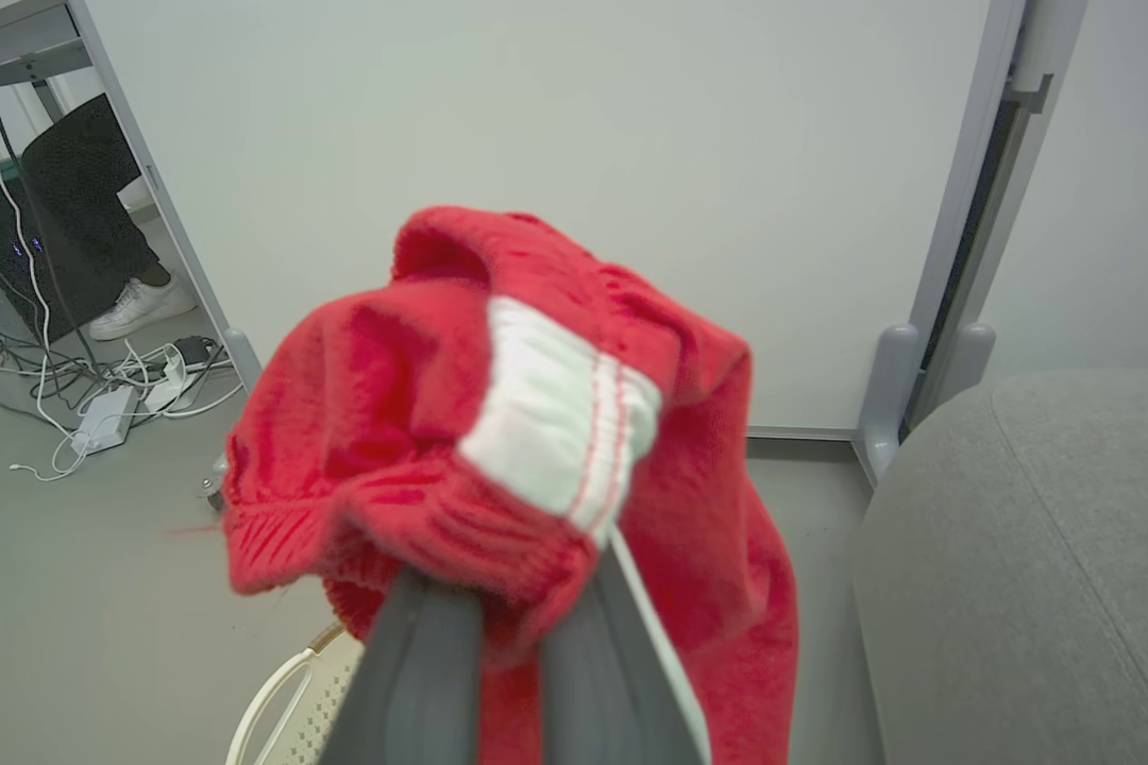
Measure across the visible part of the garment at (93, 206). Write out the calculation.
Physical size ≈ 44.4 cm
Opposite edges: (56, 123), (126, 279)
Size in the image = √((126 - 56)² + (279 - 123)²) = 171 px
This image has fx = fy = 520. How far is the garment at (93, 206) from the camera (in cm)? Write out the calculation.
Depth = focal length × physical size / size in the image = 520 × 44.4 / 171 = 135.0 cm
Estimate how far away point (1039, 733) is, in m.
0.22
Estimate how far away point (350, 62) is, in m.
0.57
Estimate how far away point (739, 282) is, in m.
0.62
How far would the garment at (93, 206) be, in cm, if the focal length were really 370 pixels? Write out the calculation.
Depth = focal length × physical size / size in the image = 370 × 44.4 / 171 = 96.1 cm
